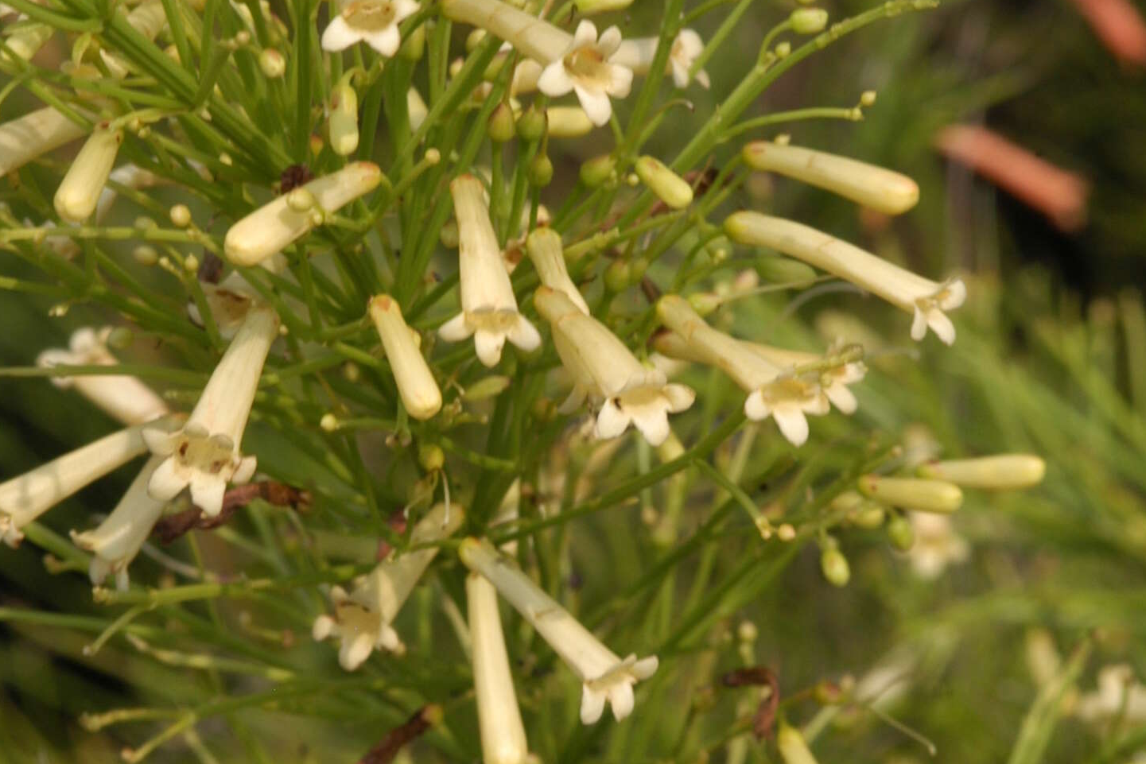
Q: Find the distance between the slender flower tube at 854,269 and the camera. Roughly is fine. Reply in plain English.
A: The distance from the camera to the slender flower tube at 854,269 comes out to 29 centimetres.
